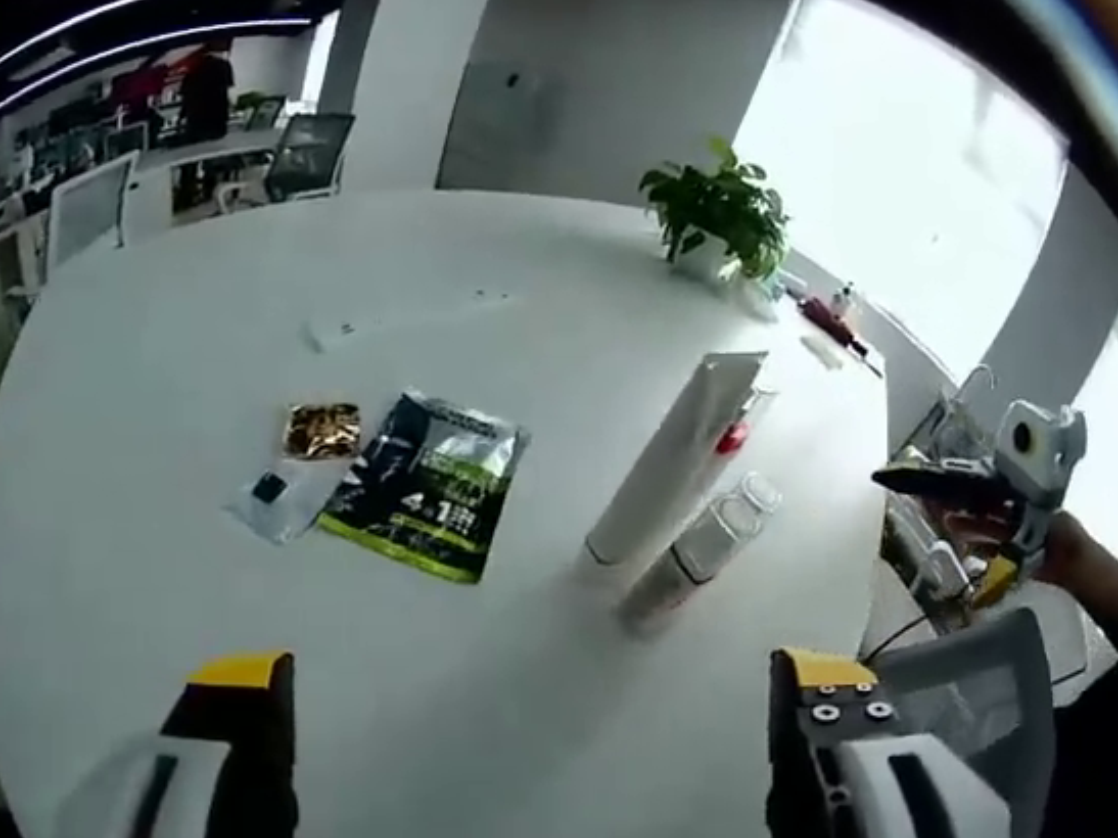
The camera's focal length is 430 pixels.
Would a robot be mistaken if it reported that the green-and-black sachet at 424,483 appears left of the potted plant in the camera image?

No.

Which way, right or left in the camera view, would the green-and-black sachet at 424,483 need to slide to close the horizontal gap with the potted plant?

Right.

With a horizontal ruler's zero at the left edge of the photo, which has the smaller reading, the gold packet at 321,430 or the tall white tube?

The gold packet.

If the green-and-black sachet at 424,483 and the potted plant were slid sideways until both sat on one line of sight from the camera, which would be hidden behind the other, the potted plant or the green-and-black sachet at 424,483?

The potted plant.

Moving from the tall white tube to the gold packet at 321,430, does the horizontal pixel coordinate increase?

No.

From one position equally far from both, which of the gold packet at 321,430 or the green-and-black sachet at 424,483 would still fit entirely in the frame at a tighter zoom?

The gold packet.

